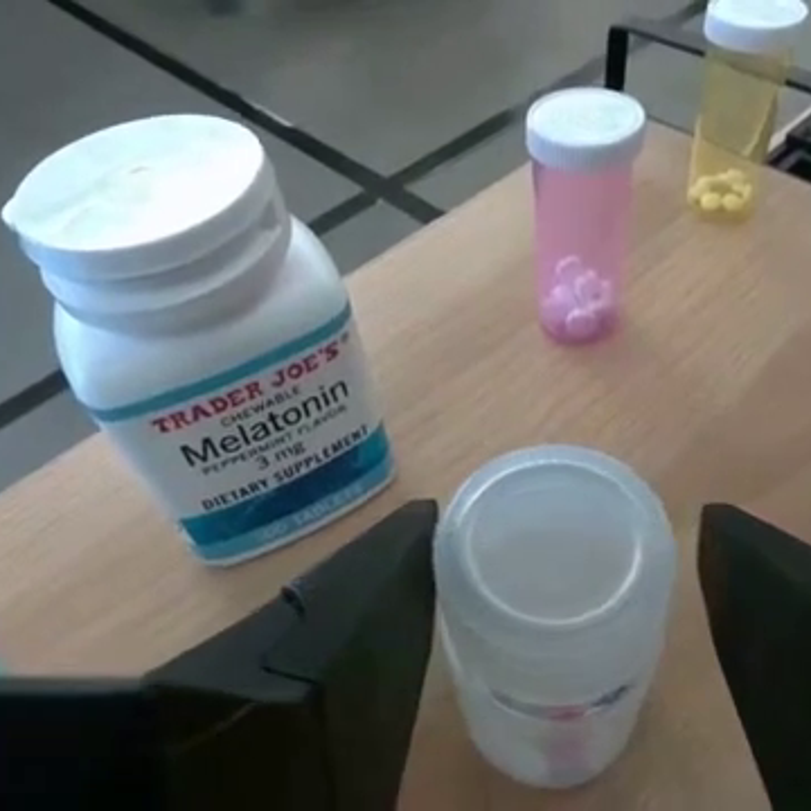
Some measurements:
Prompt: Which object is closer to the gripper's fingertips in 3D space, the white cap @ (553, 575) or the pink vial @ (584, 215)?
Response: The white cap.

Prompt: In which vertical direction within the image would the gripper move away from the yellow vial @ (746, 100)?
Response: Down.

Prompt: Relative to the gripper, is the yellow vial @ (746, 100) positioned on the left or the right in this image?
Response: Right.

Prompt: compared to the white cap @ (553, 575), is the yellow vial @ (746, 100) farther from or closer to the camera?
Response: Farther.

